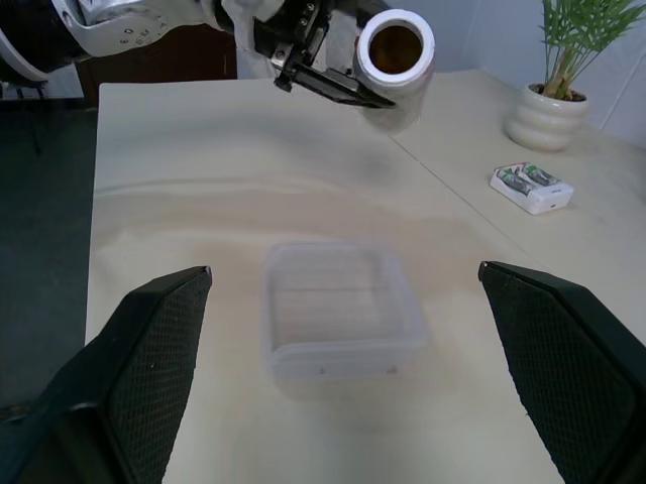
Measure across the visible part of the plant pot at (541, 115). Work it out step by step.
Real size ≈ 9.6 cm
Edge pixels: (518, 104), (575, 131)
Size in pixels = √((575 − 518)² + (131 − 104)²) = 63 px
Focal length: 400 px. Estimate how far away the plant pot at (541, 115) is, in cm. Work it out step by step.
Distance = focal length × real size / size in pixels = 400 × 9.6 / 63 = 61.0 cm
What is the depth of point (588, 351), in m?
0.064
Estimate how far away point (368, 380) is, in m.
0.281
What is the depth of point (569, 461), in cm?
6.8
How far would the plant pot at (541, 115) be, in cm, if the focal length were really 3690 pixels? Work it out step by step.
Distance = focal length × real size / size in pixels = 3690 × 9.6 / 63 = 562.3 cm
